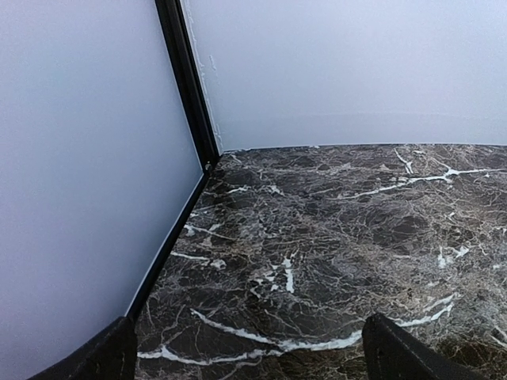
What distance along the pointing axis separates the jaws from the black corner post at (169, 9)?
36.7 centimeters
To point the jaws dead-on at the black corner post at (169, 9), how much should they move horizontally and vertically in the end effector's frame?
left 12.4 centimeters / up 20.3 centimeters
